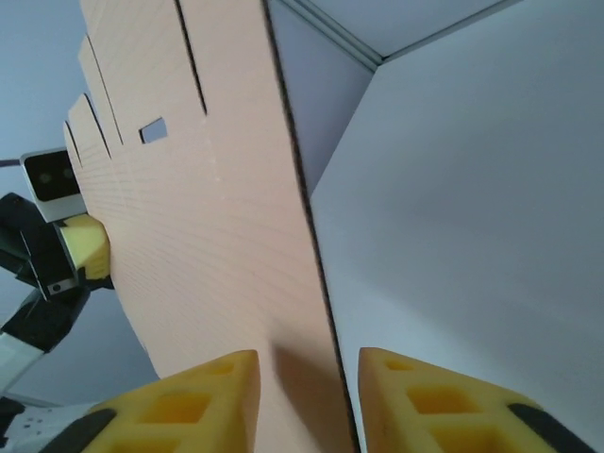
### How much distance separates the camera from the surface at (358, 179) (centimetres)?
65.6 centimetres

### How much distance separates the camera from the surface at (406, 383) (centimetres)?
7.1 centimetres

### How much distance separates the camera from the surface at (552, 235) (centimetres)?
30.6 centimetres

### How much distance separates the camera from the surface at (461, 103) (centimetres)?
49.9 centimetres

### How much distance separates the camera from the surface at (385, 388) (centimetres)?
7.0 centimetres

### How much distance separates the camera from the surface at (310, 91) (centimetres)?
81.8 centimetres

